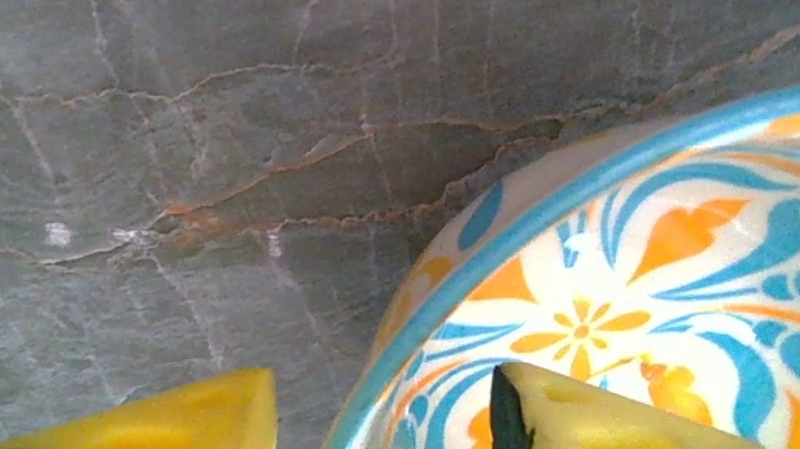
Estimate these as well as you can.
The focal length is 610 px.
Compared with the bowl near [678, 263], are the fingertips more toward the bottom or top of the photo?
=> The fingertips are nearer the bottom of the photo than the bowl near [678, 263].
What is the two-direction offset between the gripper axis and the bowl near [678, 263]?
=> 0.057 metres to the right and 0.006 metres up, roughly.
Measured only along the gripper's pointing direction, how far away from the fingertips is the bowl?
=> 0.028 metres along the approach axis.
